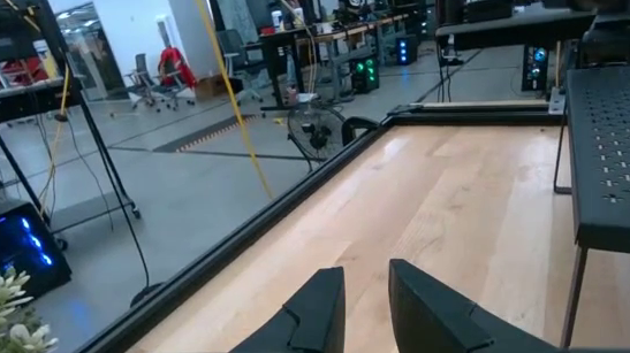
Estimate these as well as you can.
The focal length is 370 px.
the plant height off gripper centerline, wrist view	4.3cm down
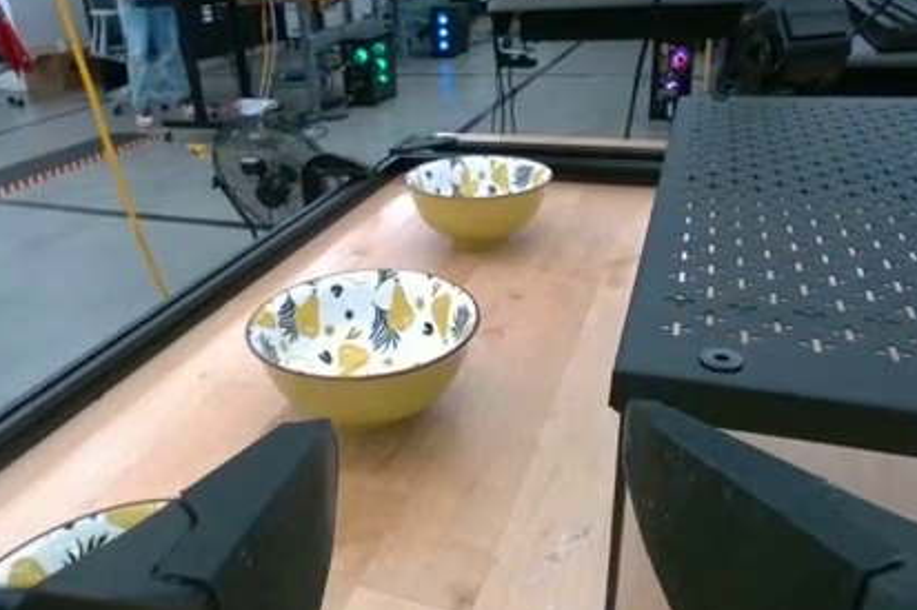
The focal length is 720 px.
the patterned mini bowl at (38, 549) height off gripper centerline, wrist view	11.5cm down
